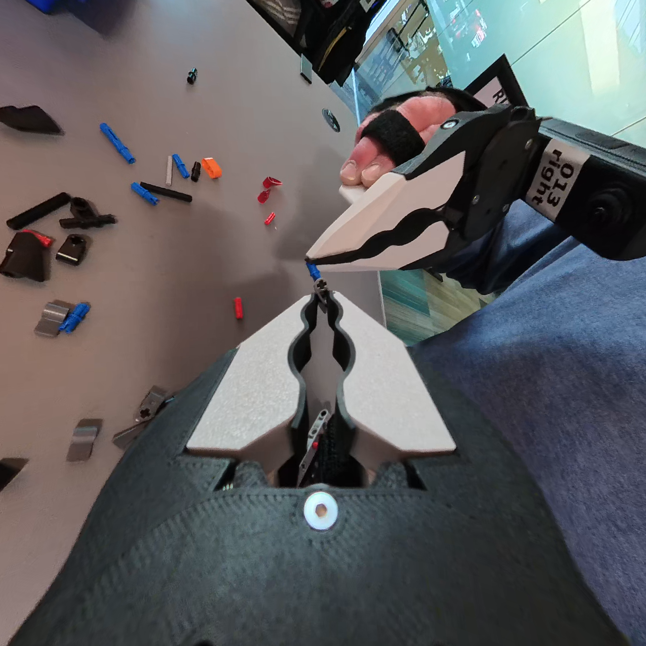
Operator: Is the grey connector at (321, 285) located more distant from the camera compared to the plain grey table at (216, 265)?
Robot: no
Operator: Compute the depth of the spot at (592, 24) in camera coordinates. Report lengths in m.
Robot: 1.732 metres
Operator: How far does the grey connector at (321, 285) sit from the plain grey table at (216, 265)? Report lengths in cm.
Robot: 9.6 centimetres
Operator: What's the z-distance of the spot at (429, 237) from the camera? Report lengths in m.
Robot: 0.178 metres
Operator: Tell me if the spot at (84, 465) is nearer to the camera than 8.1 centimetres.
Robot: no
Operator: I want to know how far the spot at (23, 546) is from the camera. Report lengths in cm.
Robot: 10.6 centimetres
